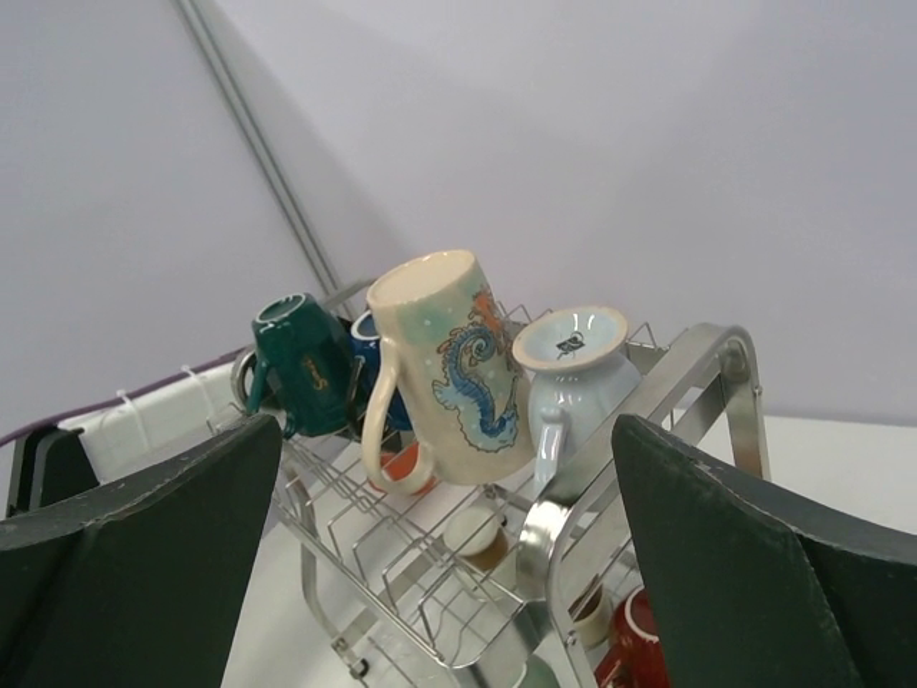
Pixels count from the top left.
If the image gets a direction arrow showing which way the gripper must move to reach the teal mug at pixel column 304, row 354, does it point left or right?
Left
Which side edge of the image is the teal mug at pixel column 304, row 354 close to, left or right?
Left
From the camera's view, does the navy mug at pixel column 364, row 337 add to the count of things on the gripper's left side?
Yes
